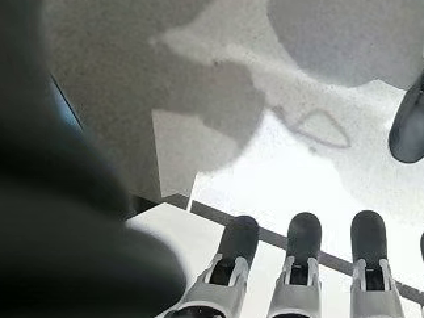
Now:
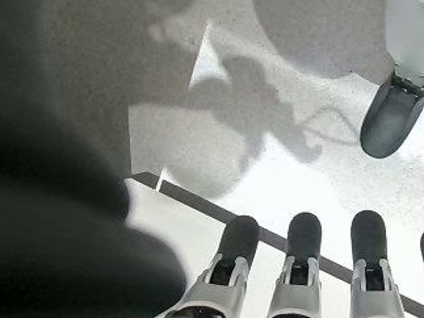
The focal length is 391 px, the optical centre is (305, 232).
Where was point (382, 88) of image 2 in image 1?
[410, 93]
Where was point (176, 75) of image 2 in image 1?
[201, 96]
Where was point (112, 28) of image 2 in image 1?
[133, 54]
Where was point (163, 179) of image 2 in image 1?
[192, 200]
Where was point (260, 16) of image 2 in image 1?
[281, 31]
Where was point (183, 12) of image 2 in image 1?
[203, 34]
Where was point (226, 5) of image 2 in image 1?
[246, 23]
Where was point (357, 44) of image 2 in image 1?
[381, 51]
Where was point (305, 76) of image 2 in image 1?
[329, 87]
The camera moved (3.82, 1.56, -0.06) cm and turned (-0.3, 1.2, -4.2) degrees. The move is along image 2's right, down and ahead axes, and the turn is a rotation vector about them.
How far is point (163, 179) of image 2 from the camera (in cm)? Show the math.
In image 1: (192, 200)
Lens distortion: small
With the camera's turn undone = (192, 200) rotated by (0.3, -1.2, 4.2) degrees = (186, 189)
Parallax in x = 186 - 163 = 23 px
Pixels from centre = 186 - 305 = -119 px
Depth = (focal length * move right - pixels from centre * move ahead) / parallax = (391 * 3.82 - (-119) * (-0.06)) / 23 = (1493.62 - 7.14) / 23 = 1486.48 / 23 = 64.6 cm
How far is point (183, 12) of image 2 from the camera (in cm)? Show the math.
In image 1: (203, 34)
Lens distortion: small
With the camera's turn undone = (203, 34) rotated by (0.3, -1.2, 4.2) degrees = (209, 23)
Parallax in x = 209 - 183 = 26 px
Pixels from centre = 209 - 305 = -96 px
Depth = (focal length * move right - pixels from centre * move ahead) / parallax = (391 * 3.82 - (-96) * (-0.06)) / 26 = (1493.62 - 5.76) / 26 = 1487.86 / 26 = 57.2 cm
